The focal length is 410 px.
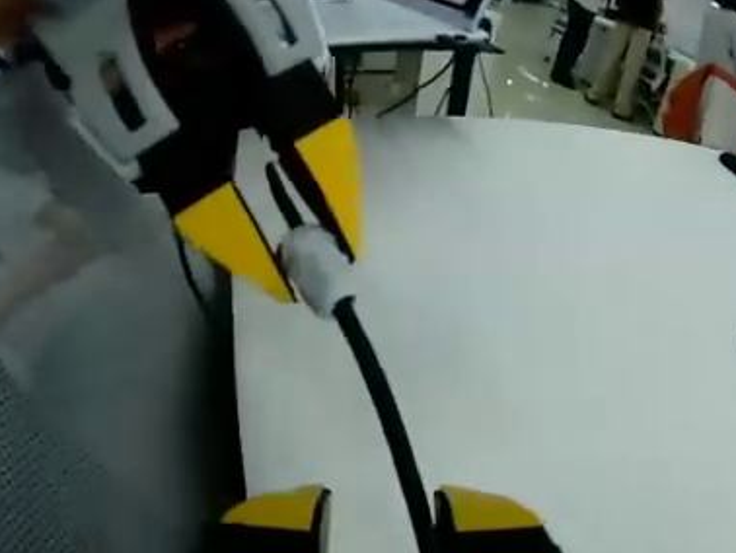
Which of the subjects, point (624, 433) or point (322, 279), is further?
point (624, 433)

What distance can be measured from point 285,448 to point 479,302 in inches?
7.52

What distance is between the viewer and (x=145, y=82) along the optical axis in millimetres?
98

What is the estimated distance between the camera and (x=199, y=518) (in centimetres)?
19.9

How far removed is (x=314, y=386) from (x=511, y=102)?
9.967 feet

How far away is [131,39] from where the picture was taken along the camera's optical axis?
0.089m

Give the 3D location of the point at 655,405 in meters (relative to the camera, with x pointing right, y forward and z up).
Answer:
(0.230, 0.257, -0.100)

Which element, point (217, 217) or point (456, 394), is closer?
point (217, 217)

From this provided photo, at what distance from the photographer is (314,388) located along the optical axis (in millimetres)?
265

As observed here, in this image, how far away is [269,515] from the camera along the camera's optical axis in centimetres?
8.6

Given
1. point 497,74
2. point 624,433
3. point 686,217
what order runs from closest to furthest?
point 624,433
point 686,217
point 497,74

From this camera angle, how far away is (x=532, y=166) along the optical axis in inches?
19.74

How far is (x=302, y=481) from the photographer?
0.719 ft

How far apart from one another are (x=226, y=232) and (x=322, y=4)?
668 mm

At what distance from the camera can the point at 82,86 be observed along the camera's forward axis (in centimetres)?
8.7

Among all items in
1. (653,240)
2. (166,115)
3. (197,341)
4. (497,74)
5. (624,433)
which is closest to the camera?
(166,115)

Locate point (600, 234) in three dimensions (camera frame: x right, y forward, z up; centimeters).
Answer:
(26.1, 40.9, 5.2)

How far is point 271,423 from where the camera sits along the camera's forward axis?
0.246 meters

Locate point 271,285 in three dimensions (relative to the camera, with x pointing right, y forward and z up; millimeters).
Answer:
(-34, 143, -3)

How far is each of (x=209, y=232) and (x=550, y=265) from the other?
0.327 m

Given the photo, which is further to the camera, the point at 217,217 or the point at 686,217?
the point at 686,217

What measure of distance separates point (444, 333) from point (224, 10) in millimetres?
257

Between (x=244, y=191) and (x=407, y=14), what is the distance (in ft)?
1.174
